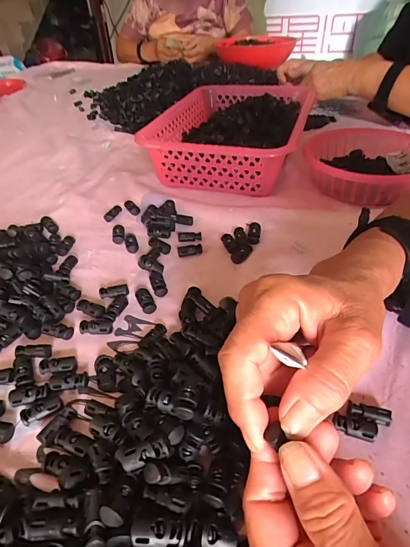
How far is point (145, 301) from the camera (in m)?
0.334
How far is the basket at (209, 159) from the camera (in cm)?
57.9
